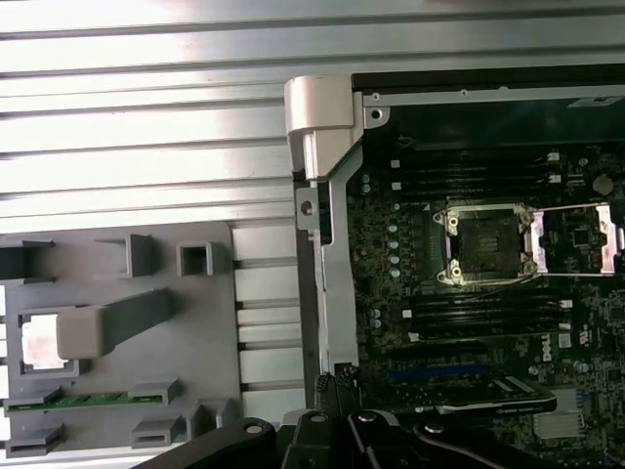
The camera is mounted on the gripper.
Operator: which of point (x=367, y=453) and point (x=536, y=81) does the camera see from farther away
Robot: Point (x=536, y=81).
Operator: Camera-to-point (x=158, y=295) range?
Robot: 0.349 m.
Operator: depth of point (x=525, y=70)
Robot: 0.214 m.
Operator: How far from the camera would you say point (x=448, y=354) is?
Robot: 0.359 m.
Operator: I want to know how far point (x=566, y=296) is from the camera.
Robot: 0.364 m.
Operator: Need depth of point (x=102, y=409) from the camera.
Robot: 0.366 m.
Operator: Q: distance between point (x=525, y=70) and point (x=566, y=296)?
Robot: 0.243 m.
